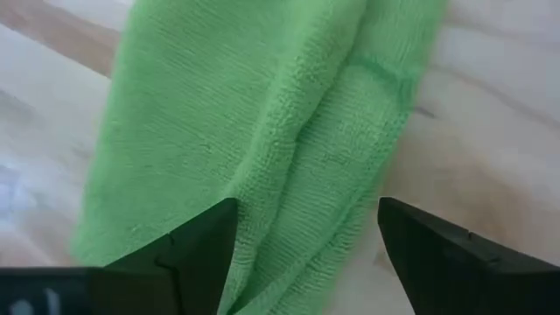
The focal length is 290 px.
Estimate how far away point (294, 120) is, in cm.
10.8
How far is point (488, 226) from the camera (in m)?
0.11
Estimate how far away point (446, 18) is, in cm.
11.0
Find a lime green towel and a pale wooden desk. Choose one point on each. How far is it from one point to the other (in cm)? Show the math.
Lime green towel: pixel (262, 131), depth ≈ 11.2 cm
Pale wooden desk: pixel (490, 131), depth ≈ 10.6 cm
Offset in the image plane ≈ 8.6 cm
Depth offset = 11.2 − 10.6 = 0.6 cm
Distance = √(offset in the image plane² + depth offset²) = √(8.6² + 0.6²) = 8.6 cm
